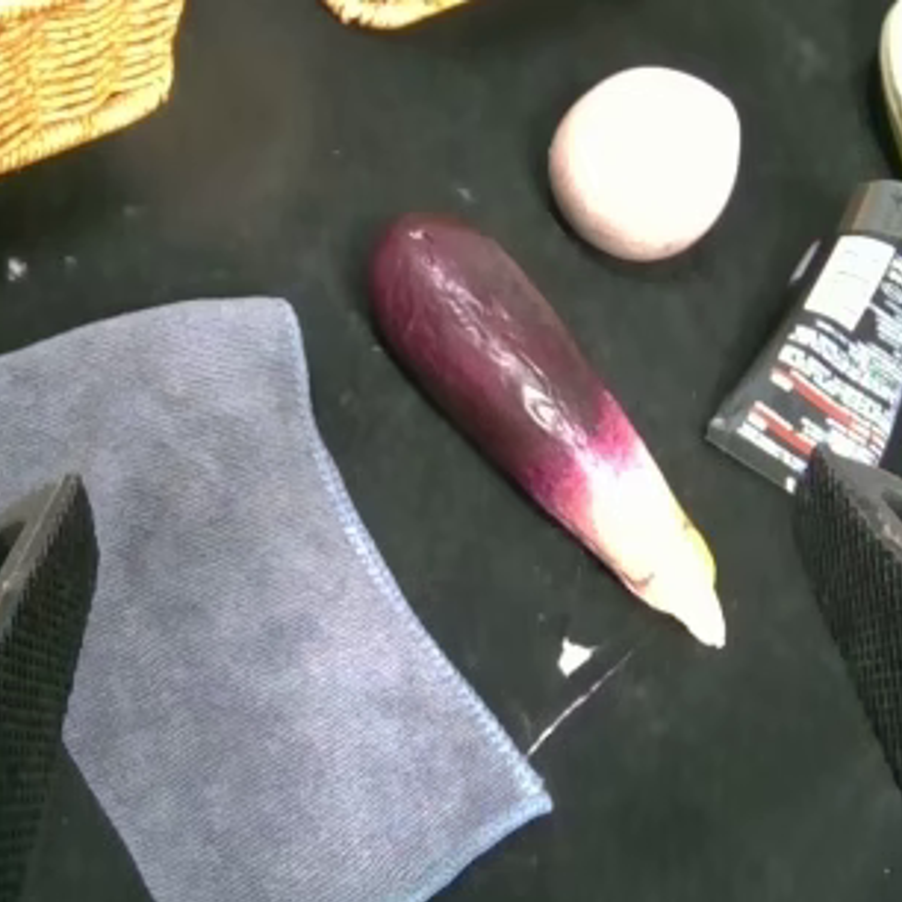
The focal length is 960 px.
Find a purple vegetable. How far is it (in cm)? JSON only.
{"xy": [476, 334], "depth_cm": 28.6}
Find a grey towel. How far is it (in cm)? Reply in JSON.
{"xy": [305, 767], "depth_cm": 23.4}
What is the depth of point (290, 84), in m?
0.330
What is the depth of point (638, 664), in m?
0.309
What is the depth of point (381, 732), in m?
0.248
